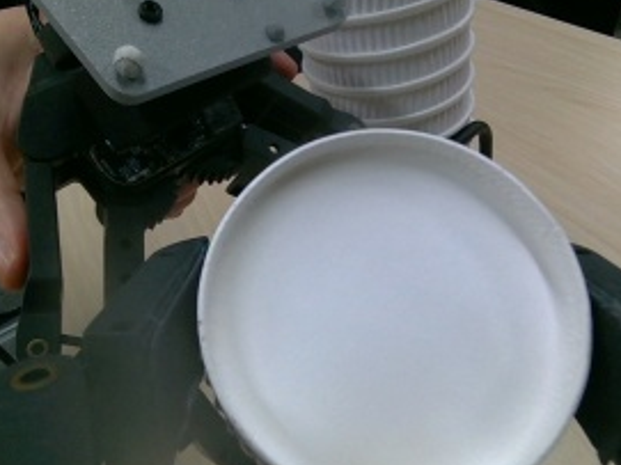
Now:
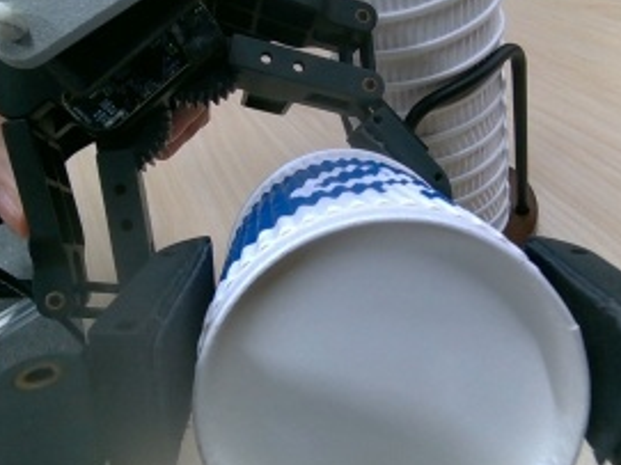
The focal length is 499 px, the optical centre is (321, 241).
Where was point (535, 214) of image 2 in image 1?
hidden
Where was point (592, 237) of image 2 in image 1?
hidden
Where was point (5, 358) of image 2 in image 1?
out of view
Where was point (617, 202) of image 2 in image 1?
hidden
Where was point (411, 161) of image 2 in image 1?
hidden
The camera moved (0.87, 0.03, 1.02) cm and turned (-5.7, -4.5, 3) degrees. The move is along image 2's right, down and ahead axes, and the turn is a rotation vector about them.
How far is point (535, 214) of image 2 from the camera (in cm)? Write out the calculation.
In image 1: hidden, so can't triangulate
Depth by eye ≈ 29.6 cm
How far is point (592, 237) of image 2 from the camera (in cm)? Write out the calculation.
In image 1: hidden, so can't triangulate
Depth by eye ≈ 28.6 cm
